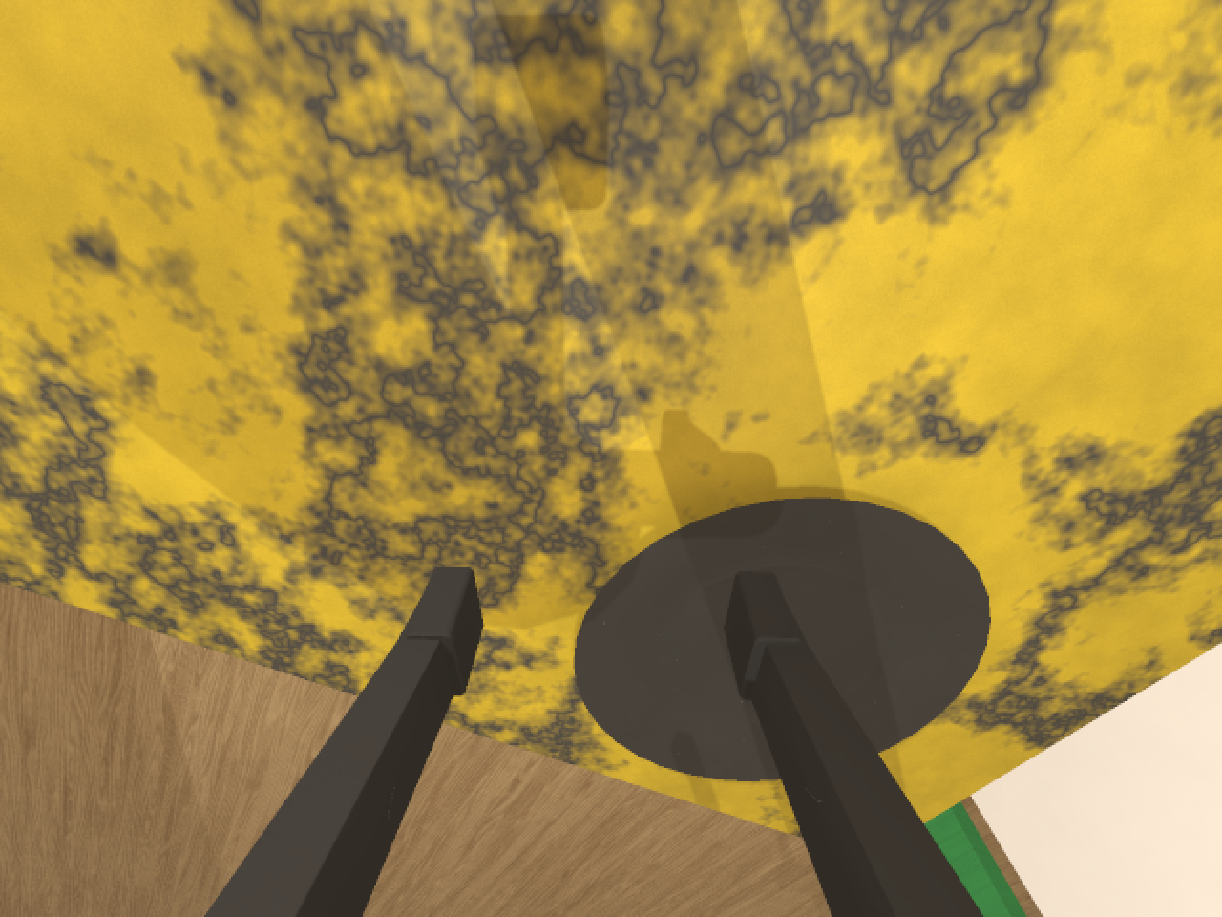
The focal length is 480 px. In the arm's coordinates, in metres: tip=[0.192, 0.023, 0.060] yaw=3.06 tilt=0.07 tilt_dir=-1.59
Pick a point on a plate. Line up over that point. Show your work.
Plate: pixel (844, 597)
Where the gripper would land: (609, 406)
Offset right in the picture: about 0.141 m
Offset up in the picture: about -0.116 m
Picture right, in the arm's axes = (cos(yaw), sin(yaw)) = (cos(3.06), sin(3.06)) = (-0.997, 0.082)
Picture up, in the arm's axes = (-sin(yaw), cos(yaw)) = (-0.082, -0.997)
Move = offset right * picture right + offset up * picture up = 0.141 * (-0.997, 0.082) + (-0.116) * (-0.082, -0.997) = (-0.131, 0.127) m
Goal = tip + move = (0.192, 0.023) + (-0.131, 0.127) = (0.061, 0.150) m
Length of the move = sqrt((-0.131)^2 + 0.127^2) = 0.182 m
Lined up already (within 0.02 m)? 0.182 >= 0.02, so no
